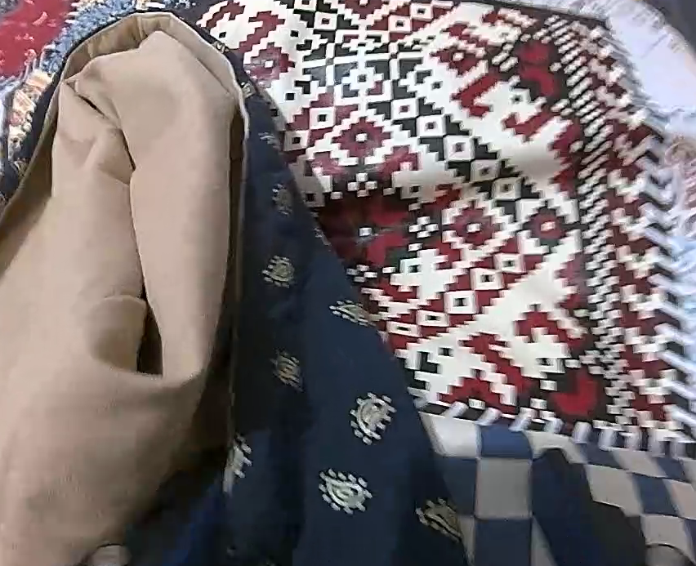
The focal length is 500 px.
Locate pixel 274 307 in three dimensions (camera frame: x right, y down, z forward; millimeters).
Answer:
(-18, 6, 124)

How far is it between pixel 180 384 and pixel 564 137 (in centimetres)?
16.7

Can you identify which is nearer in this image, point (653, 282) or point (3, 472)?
point (3, 472)

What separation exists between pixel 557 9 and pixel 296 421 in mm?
230

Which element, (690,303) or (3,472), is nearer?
(3,472)

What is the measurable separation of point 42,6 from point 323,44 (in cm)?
32.8

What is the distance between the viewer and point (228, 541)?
90mm

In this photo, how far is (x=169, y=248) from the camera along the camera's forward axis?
0.340ft

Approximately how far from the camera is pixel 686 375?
15.0 cm

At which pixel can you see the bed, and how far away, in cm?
[519,184], 18.8 cm

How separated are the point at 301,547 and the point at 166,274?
0.065 metres

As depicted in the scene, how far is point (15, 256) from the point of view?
0.494ft

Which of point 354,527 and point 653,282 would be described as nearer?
point 354,527

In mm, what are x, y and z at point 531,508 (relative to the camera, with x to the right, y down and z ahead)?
(44, 54, 108)

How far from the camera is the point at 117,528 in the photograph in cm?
8.3

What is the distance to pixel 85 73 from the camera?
0.178m

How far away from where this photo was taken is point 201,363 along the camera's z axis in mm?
91

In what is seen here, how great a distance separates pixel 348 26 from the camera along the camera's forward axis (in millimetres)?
205
